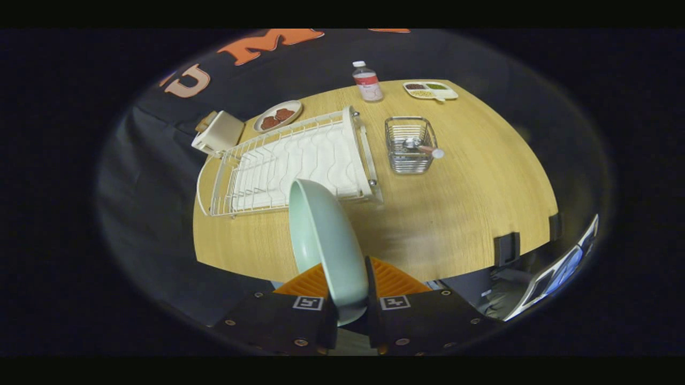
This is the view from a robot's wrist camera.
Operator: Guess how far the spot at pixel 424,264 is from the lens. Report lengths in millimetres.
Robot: 257
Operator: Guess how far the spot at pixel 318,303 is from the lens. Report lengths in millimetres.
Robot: 71
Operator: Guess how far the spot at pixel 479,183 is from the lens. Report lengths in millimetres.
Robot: 264
